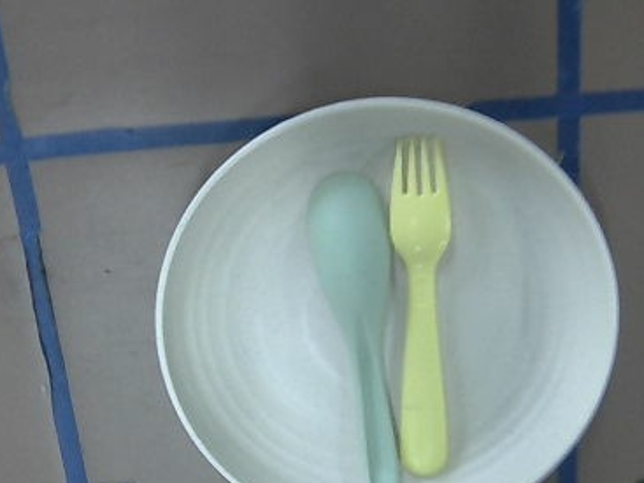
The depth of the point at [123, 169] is 36.0 cm.
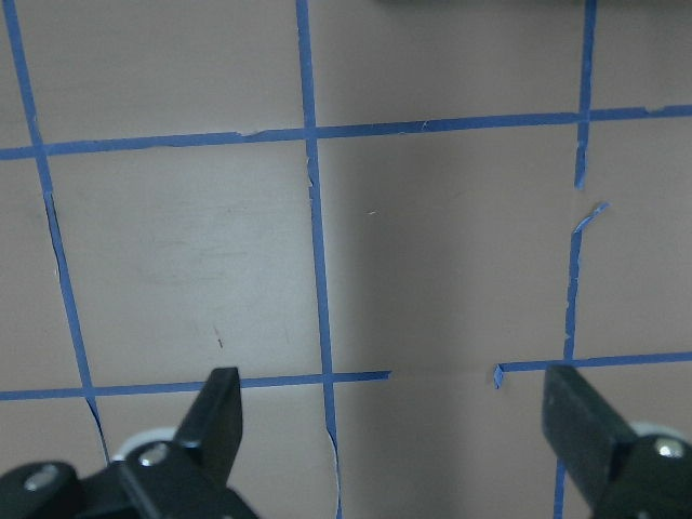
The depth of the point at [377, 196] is 45.4 cm.
